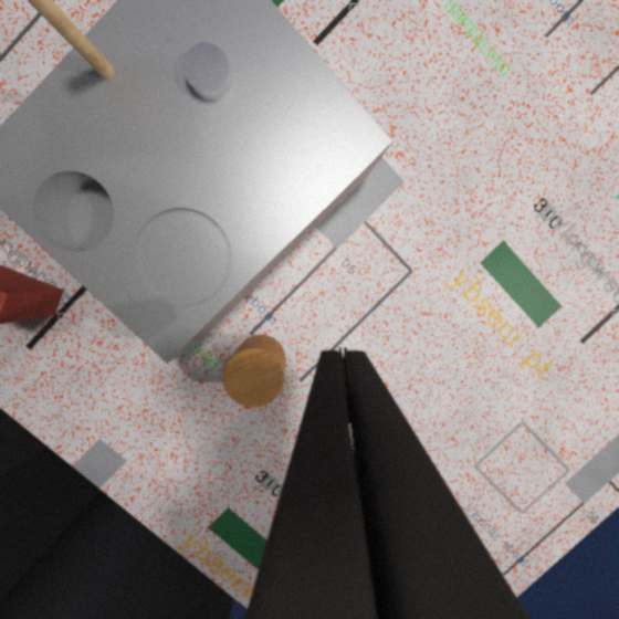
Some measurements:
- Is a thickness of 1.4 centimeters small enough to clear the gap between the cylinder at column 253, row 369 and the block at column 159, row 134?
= yep
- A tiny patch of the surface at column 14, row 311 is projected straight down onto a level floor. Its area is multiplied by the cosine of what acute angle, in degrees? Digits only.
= 90
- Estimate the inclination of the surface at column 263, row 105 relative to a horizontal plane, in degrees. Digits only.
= 0
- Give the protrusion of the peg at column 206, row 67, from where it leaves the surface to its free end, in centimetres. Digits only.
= 0.8
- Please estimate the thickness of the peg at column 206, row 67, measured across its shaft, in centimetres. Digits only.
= 2.2
